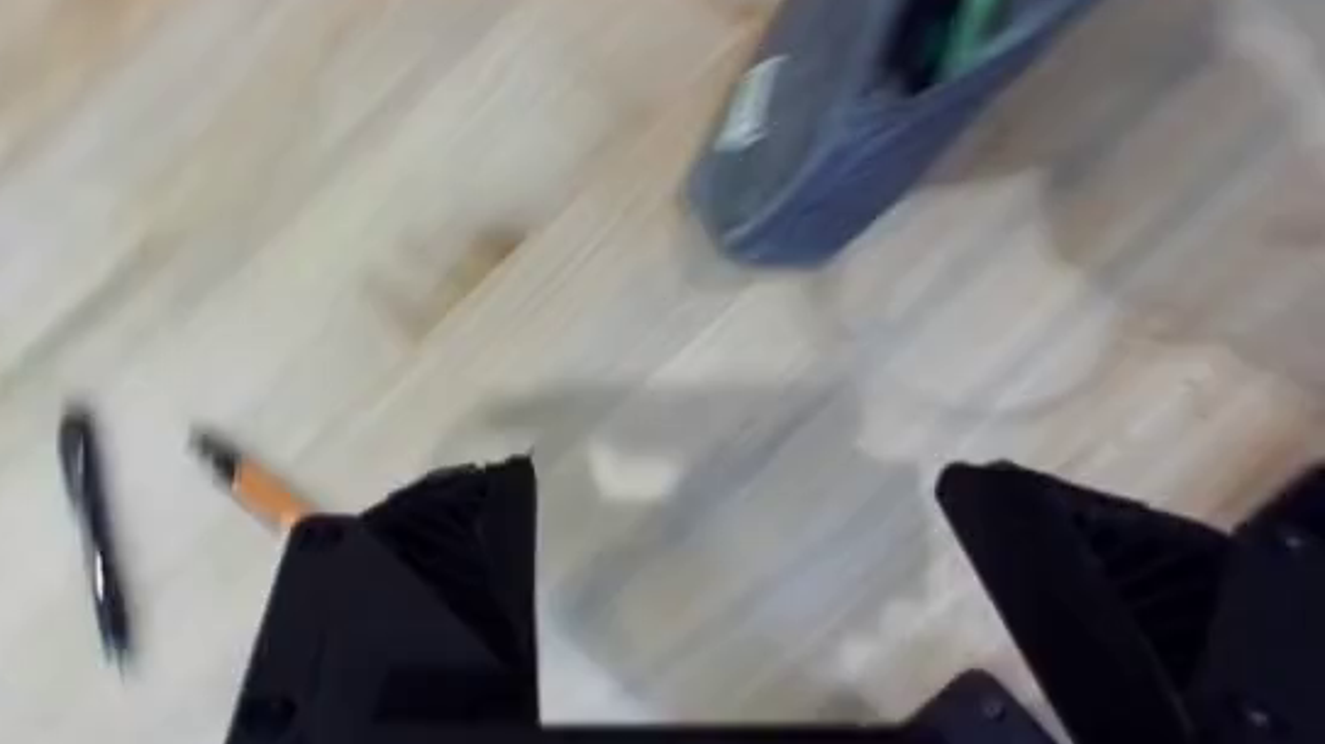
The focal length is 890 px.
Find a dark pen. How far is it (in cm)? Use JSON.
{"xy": [74, 440], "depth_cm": 44.5}
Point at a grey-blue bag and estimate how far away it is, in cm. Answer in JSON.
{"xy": [840, 125], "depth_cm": 33.5}
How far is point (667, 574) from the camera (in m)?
0.419
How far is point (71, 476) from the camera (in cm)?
44.5
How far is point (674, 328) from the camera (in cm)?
42.5
